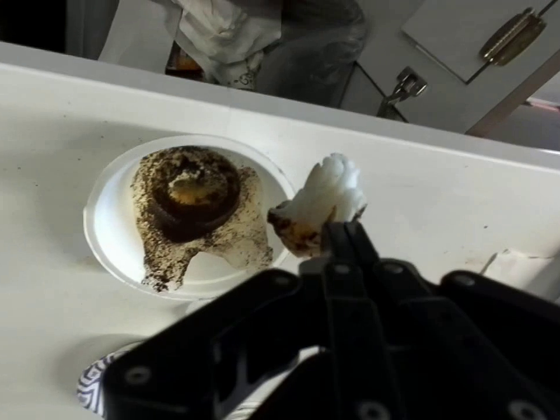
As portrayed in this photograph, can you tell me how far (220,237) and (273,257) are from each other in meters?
0.06

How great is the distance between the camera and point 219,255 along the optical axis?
1.214ft

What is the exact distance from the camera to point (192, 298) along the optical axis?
35.3 cm

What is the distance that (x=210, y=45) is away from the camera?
2.396 feet

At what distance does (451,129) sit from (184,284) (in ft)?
1.00

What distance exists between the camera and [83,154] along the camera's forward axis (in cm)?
31.8

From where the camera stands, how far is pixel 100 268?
39.1 centimetres

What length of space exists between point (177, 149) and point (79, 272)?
0.532ft

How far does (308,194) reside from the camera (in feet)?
0.64

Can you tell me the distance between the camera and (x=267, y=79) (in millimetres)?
735

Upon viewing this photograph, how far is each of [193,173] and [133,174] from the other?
4.7cm

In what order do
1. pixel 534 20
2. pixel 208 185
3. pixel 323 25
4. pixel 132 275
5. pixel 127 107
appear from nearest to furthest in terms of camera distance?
pixel 127 107, pixel 132 275, pixel 208 185, pixel 534 20, pixel 323 25

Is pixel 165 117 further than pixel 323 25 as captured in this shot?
No

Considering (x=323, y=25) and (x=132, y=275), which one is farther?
(x=323, y=25)

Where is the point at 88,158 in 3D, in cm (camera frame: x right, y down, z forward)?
(-14.7, -3.9, 32.1)

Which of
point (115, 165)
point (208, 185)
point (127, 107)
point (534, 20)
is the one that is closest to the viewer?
point (115, 165)

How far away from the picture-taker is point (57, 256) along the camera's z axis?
0.37 m

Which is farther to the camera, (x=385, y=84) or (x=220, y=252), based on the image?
(x=385, y=84)

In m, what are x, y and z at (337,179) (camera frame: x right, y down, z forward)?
(0.026, -0.014, 0.193)

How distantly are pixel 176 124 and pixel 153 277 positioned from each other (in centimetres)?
12.3

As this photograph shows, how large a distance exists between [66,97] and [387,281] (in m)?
0.26

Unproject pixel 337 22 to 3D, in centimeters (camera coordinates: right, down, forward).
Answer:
(8.3, -27.4, 62.9)

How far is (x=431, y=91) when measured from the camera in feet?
1.58
